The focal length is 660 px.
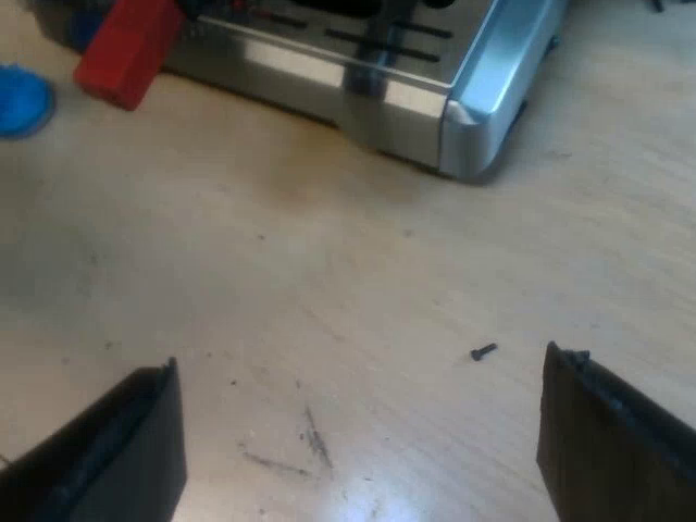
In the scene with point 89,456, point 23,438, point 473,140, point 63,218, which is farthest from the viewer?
point 63,218

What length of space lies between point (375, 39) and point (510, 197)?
110 mm

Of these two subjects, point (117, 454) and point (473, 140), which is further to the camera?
point (473, 140)

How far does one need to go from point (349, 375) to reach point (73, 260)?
19.2 cm

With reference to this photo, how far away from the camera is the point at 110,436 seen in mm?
80

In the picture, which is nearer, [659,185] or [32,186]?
[659,185]

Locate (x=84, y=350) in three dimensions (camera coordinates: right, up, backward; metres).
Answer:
(-0.157, -0.045, -0.385)

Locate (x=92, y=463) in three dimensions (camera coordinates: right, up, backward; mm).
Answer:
(-29, -21, -74)

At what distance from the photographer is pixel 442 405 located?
12.96 inches

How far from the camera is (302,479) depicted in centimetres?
33.0

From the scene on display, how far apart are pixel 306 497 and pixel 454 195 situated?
17.9 centimetres

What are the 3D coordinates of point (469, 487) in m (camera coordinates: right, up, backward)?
(0.052, -0.100, -0.312)

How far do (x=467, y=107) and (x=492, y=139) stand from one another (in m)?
0.025

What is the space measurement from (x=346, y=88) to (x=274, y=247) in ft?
0.325

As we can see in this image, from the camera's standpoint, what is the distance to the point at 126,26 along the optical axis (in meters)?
0.257

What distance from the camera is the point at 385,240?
14.59 inches

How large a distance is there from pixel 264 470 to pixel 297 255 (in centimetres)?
11.9

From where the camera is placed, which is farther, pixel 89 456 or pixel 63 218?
pixel 63 218

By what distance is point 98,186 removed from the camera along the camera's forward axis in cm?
42.9

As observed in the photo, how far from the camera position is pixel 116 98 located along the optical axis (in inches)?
9.94

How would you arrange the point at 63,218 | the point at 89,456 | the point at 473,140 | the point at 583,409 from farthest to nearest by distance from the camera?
the point at 63,218
the point at 473,140
the point at 583,409
the point at 89,456

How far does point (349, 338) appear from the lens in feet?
1.158

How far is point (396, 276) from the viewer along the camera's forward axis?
36.1cm
